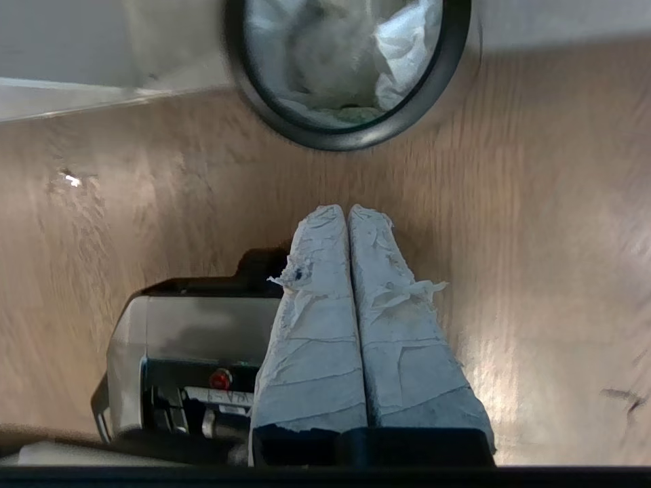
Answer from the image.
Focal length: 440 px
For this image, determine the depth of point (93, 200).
approx. 0.887 meters

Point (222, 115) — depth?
approx. 0.750 meters

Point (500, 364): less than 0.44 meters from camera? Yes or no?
no

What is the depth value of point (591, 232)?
approx. 0.625 meters

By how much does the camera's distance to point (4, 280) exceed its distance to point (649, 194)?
approx. 0.453 meters

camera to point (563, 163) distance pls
approx. 0.611 meters

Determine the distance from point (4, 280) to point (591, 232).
approx. 1.247 meters

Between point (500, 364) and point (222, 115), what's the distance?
approx. 0.624 meters

